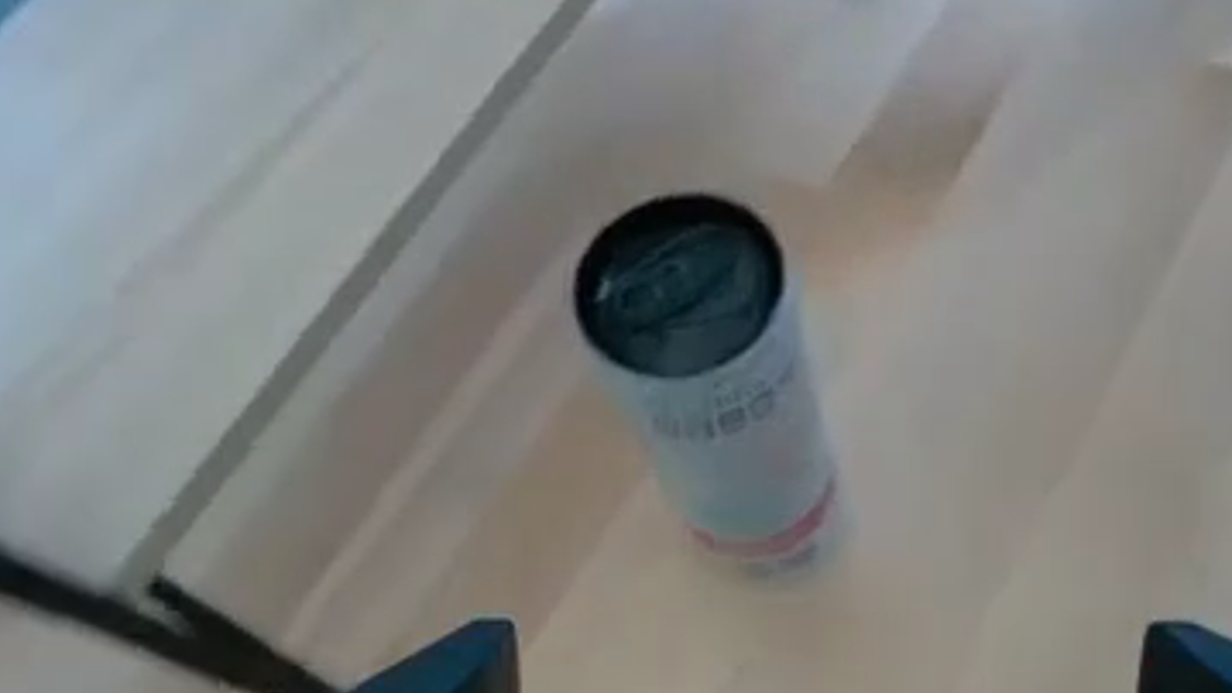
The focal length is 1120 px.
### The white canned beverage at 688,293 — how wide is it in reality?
Approximately 2 in.

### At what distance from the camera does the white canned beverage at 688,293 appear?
Approximately 11 in.

